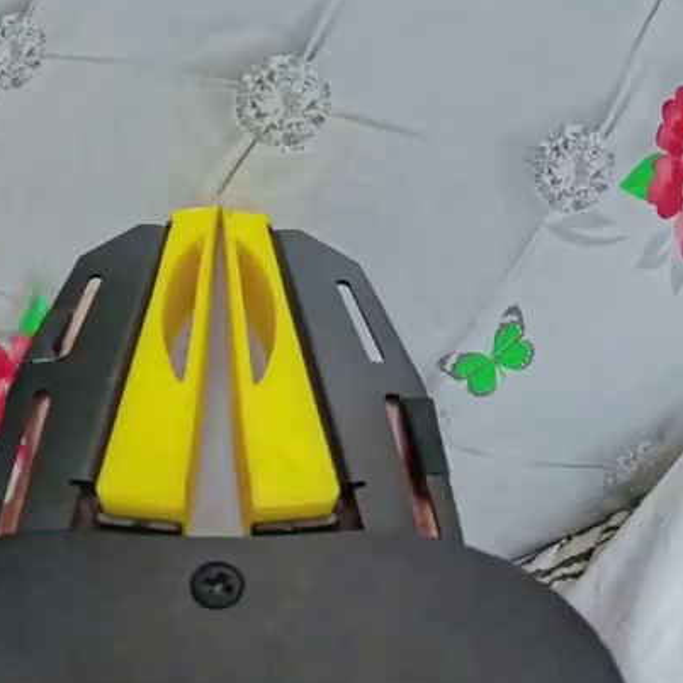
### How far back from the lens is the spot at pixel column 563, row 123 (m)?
Close to 0.193 m.

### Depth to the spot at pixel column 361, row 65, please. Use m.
0.182 m or so.

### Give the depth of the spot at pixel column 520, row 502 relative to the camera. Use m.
Depth: 0.268 m.

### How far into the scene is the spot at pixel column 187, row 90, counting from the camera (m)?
Maybe 0.182 m.

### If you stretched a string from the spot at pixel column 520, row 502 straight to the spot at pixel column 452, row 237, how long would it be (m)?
Somewhere around 0.160 m.

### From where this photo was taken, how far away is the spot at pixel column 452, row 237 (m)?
Around 0.211 m.

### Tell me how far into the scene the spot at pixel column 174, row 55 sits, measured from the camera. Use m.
Roughly 0.175 m from the viewpoint.

